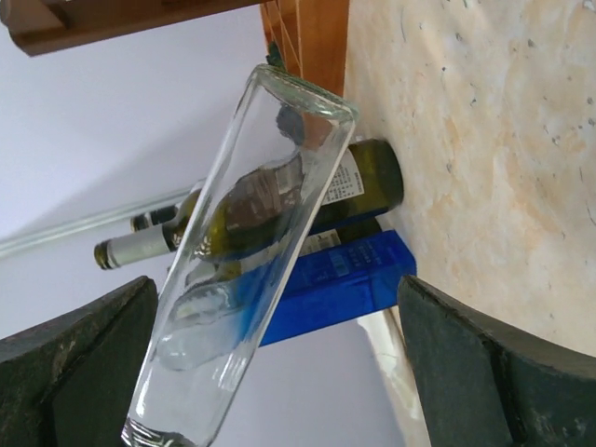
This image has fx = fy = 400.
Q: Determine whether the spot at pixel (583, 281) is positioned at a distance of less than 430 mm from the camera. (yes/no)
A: Yes.
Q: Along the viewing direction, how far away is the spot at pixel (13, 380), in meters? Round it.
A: 0.07 m.
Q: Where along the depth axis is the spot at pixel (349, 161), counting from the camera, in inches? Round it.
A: 14 in.
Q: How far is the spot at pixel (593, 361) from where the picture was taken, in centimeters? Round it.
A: 7 cm.
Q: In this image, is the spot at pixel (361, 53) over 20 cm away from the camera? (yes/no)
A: Yes.
